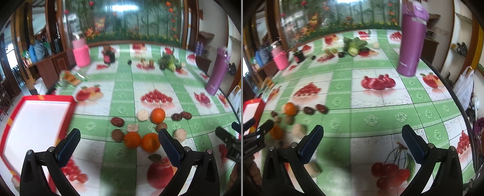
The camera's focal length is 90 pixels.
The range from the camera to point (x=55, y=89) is 30.2 centimetres.
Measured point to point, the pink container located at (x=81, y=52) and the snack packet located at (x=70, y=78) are 14.8 centimetres apart.
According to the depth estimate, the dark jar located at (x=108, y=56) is 39.4 centimetres from the camera.
